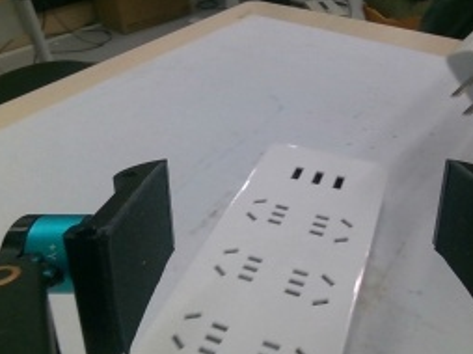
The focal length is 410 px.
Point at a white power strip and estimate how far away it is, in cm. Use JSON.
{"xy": [239, 345], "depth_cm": 17.8}
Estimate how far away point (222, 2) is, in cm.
289.3
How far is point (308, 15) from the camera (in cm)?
64.7
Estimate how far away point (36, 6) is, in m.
2.29
